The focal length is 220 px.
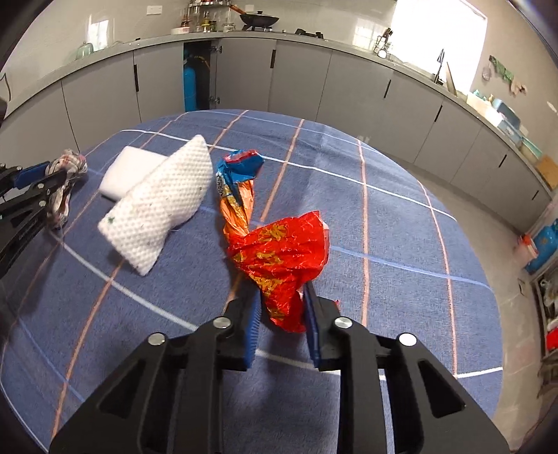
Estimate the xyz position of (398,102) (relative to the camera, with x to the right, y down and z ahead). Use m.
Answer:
(0.817, -0.872, 1.124)

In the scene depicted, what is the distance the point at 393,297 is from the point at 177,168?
0.184 m

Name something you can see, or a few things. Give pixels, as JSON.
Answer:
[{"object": "rag", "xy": [60, 205]}]

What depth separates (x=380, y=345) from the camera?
0.070m

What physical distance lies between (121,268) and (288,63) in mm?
1558

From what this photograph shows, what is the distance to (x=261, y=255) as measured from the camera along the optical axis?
4.60 inches

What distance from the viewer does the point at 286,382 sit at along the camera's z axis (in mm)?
99

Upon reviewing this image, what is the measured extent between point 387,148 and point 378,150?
71mm

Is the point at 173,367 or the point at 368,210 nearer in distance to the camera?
the point at 173,367

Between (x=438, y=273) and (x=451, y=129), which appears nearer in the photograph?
(x=438, y=273)

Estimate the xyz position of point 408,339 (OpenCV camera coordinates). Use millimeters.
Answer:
(48, 41, 62)

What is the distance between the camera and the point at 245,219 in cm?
15.0

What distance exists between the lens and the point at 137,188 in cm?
11.9

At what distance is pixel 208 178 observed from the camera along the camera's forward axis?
0.545 ft

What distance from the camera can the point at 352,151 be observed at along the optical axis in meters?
0.259

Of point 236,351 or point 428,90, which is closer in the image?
point 236,351

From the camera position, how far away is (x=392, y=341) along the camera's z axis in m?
0.068

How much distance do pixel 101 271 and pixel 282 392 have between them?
0.495 feet
